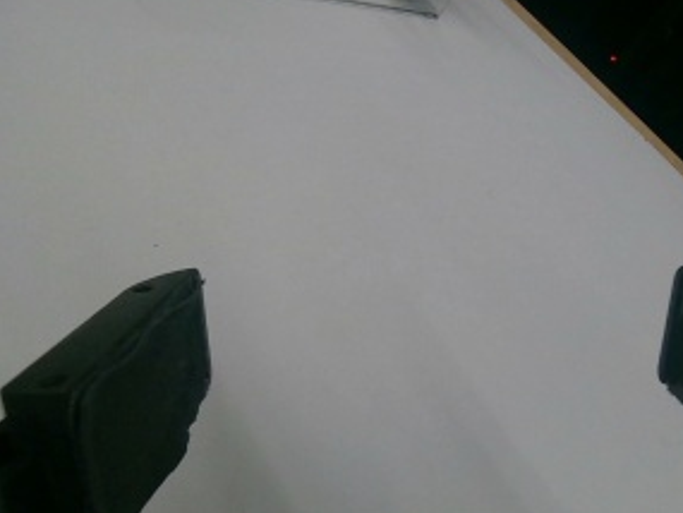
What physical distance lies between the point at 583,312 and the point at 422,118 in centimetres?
13.3

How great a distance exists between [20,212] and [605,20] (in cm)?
158.1

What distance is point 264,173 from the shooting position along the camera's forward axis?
212mm

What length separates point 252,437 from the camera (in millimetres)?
145

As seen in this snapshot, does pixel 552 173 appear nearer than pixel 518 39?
Yes

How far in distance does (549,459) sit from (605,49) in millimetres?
1552

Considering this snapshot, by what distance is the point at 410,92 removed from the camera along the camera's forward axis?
297 millimetres

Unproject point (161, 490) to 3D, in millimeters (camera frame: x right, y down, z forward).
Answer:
(-43, 57, 130)

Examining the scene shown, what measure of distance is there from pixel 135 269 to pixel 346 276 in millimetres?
71

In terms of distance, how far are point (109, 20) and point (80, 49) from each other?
27 mm

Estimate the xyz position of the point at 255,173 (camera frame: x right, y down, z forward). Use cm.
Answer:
(-3.3, -3.3, 21.0)

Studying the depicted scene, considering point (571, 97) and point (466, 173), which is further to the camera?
point (571, 97)

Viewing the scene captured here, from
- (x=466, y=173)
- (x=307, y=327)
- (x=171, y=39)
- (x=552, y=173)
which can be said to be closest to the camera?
(x=307, y=327)

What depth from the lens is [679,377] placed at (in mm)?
84

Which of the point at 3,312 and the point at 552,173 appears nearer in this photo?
the point at 3,312

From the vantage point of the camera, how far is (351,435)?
0.155 meters

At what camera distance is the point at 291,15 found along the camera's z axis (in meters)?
0.300

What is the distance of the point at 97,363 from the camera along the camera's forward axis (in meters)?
0.063

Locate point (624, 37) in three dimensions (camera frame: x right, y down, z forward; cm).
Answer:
(78.4, -61.0, 137.1)

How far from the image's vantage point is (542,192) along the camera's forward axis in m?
0.285

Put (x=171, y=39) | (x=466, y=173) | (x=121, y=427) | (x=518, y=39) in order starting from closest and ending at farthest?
(x=121, y=427), (x=171, y=39), (x=466, y=173), (x=518, y=39)

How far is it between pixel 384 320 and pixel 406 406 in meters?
0.033

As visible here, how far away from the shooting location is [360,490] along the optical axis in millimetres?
146
